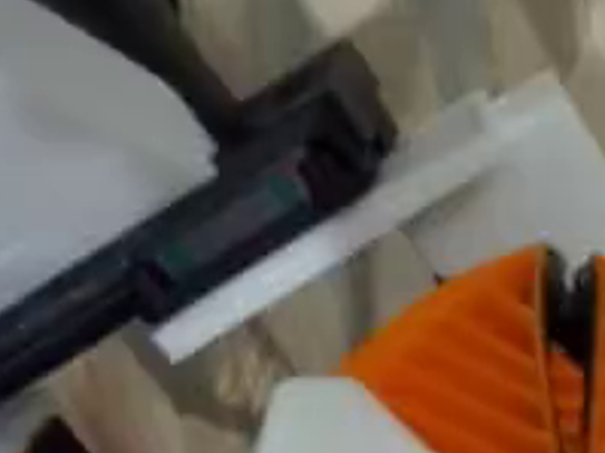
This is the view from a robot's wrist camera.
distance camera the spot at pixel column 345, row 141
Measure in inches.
7.8
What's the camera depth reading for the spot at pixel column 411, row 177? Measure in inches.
7.8
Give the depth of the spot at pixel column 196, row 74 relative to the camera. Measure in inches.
8.4
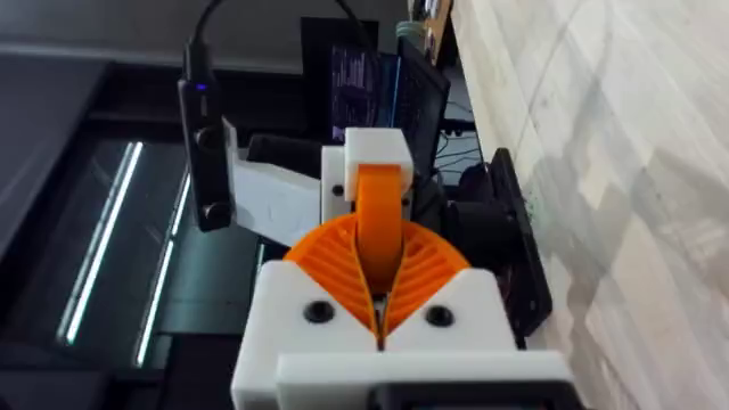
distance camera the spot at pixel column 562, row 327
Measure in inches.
13.4
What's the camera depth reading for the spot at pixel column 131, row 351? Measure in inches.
97.7
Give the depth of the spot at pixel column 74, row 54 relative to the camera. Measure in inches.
127.0
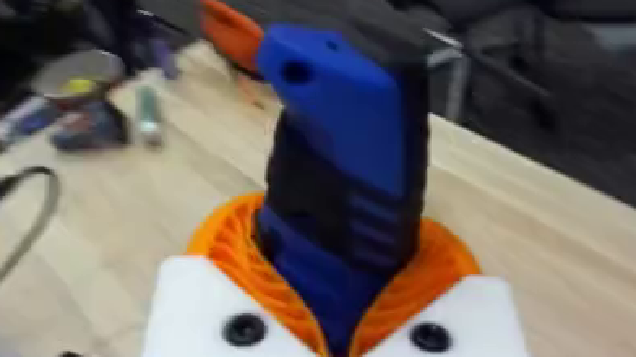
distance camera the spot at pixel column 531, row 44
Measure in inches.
92.5
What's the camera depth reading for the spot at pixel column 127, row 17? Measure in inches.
90.5
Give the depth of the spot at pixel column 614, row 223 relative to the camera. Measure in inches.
28.0
